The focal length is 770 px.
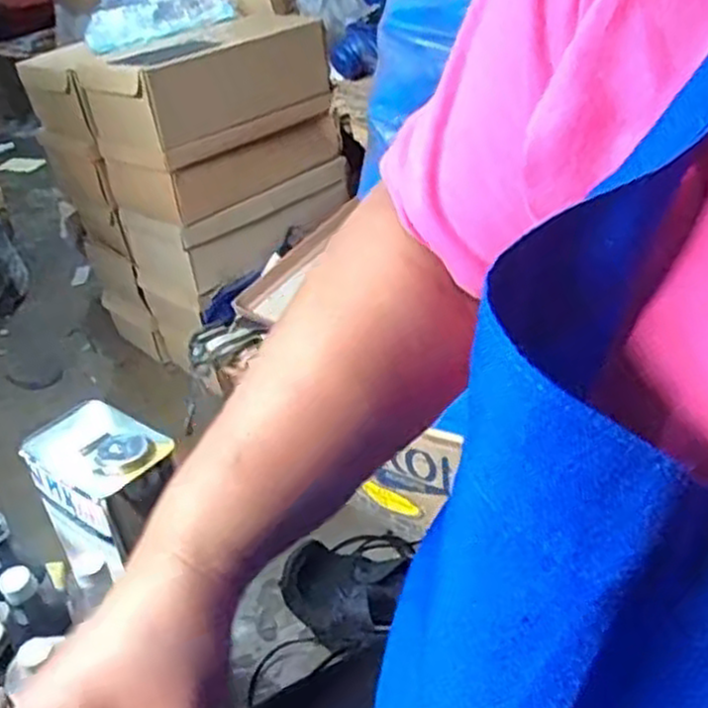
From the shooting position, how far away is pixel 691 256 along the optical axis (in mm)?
173

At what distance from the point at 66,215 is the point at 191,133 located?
0.509m

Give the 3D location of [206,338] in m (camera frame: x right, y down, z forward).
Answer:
(-0.216, -0.021, 1.116)

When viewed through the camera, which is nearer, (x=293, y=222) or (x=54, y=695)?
(x=54, y=695)

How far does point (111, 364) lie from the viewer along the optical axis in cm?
137.0

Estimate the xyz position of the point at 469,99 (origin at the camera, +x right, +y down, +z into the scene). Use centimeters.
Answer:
(4.1, -9.0, 28.3)

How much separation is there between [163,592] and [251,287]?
88.9cm

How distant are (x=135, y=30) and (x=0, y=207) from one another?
0.801 meters

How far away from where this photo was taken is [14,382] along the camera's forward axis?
4.241ft

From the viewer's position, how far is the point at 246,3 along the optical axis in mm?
1247

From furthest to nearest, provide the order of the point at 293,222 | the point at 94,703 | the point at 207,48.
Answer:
the point at 293,222
the point at 207,48
the point at 94,703

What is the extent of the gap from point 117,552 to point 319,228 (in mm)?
617

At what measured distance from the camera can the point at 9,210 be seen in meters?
1.821

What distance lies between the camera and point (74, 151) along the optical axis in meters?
1.130

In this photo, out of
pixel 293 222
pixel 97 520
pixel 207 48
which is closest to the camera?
pixel 97 520

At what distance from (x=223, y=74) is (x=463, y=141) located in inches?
33.41

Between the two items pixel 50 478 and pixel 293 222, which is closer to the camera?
pixel 50 478

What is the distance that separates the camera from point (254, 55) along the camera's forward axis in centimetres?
107.4

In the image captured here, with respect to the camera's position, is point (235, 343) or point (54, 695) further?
point (235, 343)

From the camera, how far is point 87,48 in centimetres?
115.5

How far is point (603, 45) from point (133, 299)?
1.167 m

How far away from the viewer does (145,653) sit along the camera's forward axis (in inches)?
10.59

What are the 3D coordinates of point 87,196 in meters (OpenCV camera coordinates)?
(-0.414, -0.241, 1.195)
